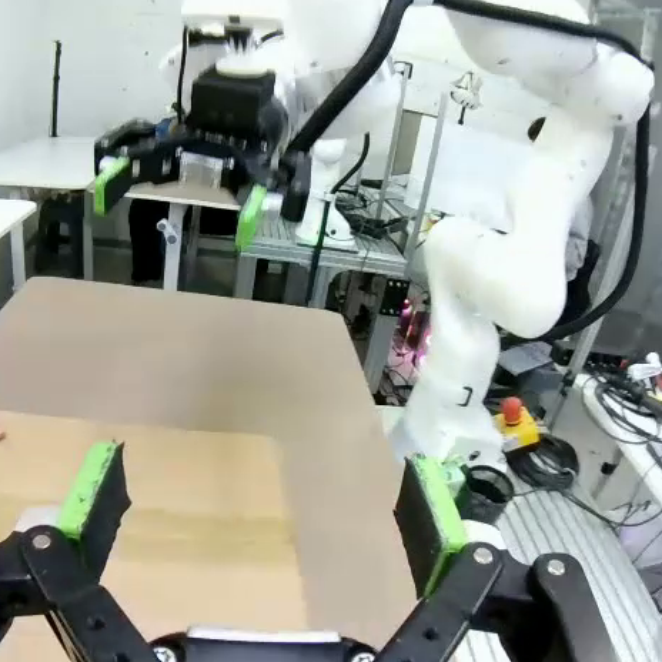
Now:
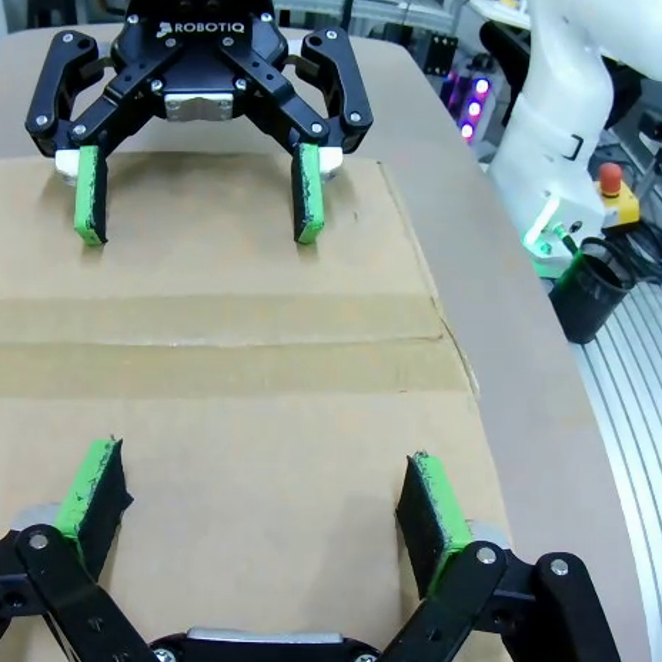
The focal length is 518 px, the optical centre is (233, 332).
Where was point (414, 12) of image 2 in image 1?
[372, 259]
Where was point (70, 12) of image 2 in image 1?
[77, 227]
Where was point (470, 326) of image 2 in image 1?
[347, 538]
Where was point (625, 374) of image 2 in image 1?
hidden
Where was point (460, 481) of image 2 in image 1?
[281, 609]
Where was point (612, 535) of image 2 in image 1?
out of view
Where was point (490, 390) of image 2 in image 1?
[355, 579]
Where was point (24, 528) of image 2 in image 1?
on the gripper
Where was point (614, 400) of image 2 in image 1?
hidden
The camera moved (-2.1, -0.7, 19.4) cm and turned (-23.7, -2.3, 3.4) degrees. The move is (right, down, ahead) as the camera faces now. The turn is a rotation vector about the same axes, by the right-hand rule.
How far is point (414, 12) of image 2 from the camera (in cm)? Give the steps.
Same point in image 1: (372, 259)
Lens distortion: too large to triangulate
Estimated depth: about 121.1 cm
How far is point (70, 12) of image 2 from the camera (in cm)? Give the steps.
Same point in image 1: (77, 227)
Lens distortion: too large to triangulate
Estimated depth: about 220.0 cm
